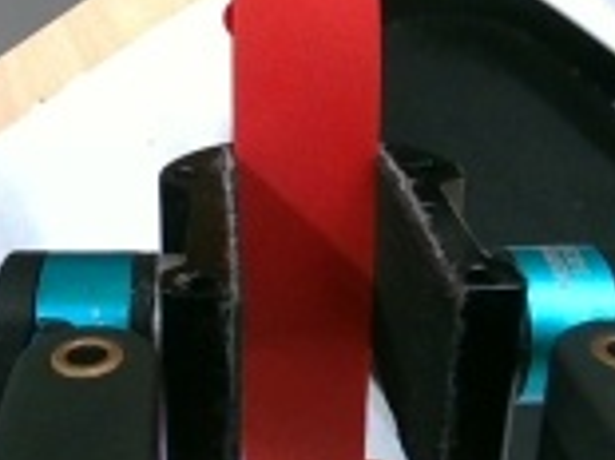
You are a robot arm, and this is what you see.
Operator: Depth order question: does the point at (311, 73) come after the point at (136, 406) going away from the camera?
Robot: yep
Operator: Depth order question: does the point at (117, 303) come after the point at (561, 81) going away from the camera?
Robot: nope
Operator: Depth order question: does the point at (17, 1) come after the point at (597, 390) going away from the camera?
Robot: yep
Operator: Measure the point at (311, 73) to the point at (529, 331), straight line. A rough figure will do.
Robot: 4 cm
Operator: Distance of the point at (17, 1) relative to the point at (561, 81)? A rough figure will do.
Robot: 148 cm
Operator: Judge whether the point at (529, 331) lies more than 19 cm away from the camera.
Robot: nope
